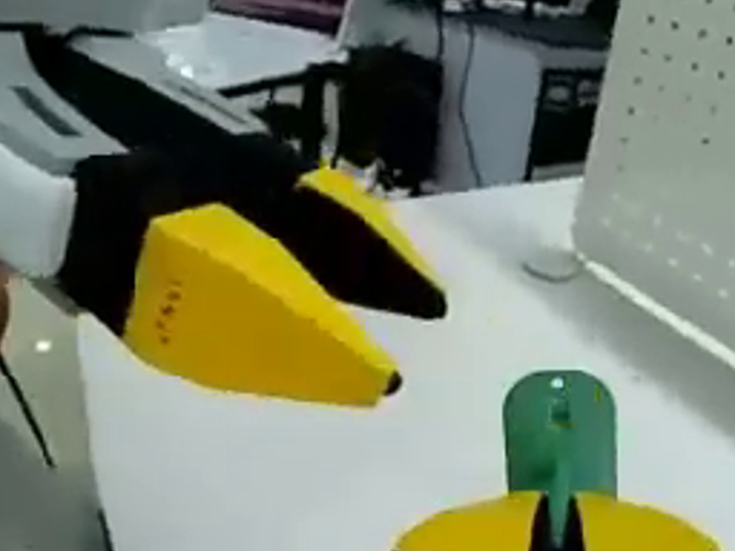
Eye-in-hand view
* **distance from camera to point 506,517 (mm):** 99
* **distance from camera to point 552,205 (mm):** 644
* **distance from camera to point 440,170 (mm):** 2633
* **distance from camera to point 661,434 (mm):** 336
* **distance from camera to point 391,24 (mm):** 2780
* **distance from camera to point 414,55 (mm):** 2561
